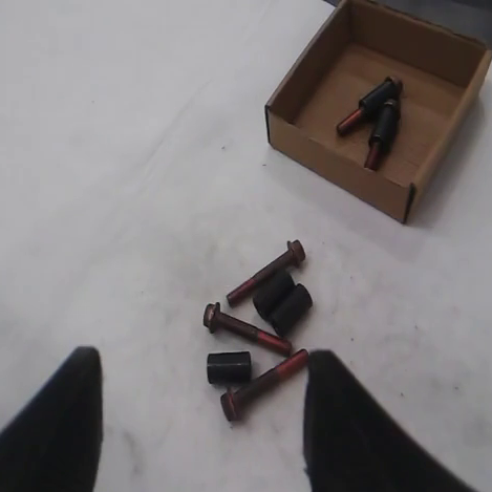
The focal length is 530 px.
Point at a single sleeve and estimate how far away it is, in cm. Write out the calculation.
Position in the image: (229, 367)
Edges: (206, 369), (250, 367)
Span in the image = √((250 - 206)² + (369 - 367)²) = 44 px
Actual span ≈ 3.1 cm
Distance = focal length × actual span / span in the image = 530 × 3.1 / 44 = 37.3 cm
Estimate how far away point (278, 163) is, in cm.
45.8
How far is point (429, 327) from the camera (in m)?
0.367
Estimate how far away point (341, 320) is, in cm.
38.0
